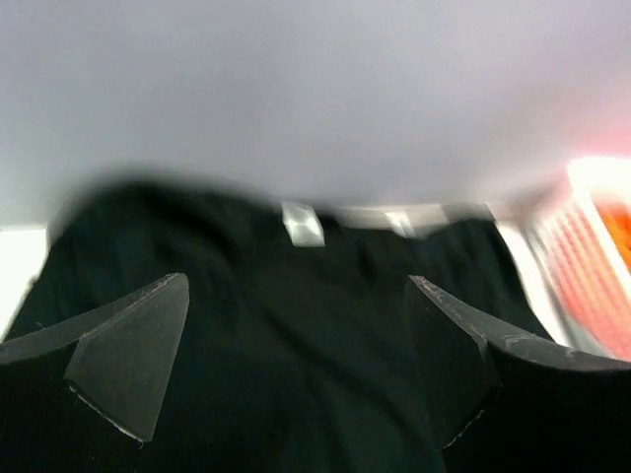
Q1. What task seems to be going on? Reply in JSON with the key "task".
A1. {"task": "handling a dark piece of cloth or clothing"}

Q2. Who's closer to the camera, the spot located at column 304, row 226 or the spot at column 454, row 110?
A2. Closer: the spot at column 454, row 110

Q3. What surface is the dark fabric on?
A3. The dark fabric lies on a white surface.

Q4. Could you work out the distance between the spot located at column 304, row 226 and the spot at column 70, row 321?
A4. 10.7 inches

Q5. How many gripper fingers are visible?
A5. Two gripper fingers

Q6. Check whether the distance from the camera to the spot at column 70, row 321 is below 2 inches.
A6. No.

